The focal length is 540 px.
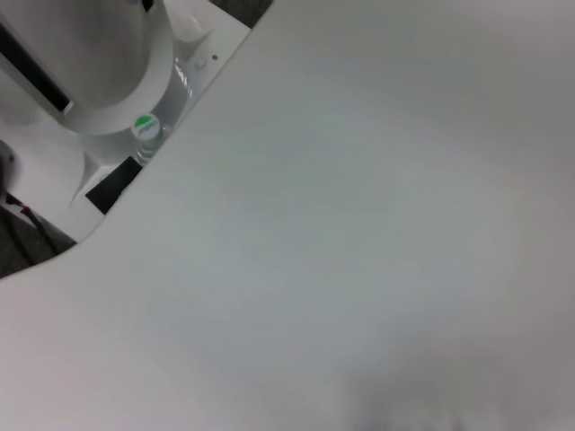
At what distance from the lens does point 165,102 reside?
63.1cm

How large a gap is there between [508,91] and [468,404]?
13.9 centimetres

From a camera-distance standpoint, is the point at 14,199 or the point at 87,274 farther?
the point at 14,199

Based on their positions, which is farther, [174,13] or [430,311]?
[174,13]

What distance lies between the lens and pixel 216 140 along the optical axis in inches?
9.52

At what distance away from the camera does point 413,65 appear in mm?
253

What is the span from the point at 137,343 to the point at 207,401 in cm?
3.7

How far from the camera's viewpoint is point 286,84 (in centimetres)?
24.9

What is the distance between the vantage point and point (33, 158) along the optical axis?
682 millimetres

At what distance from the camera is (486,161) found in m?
0.24

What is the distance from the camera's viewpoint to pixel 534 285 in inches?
9.11

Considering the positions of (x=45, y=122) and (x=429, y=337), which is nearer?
(x=429, y=337)

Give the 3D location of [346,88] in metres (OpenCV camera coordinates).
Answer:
(0.024, -0.059, 0.249)

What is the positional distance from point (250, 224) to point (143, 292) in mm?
53

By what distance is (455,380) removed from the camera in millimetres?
222

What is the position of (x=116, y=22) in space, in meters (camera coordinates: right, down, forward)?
(-0.175, -0.192, 0.544)

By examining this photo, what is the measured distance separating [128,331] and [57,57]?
0.39 m

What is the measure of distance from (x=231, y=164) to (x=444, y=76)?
0.11 metres

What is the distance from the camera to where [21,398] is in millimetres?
217

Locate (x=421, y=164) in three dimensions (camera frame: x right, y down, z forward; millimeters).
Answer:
(57, -23, 242)

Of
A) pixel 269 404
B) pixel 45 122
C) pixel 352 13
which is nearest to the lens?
pixel 269 404

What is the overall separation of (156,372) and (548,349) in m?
0.16

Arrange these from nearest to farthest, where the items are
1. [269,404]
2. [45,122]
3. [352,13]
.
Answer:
1. [269,404]
2. [352,13]
3. [45,122]
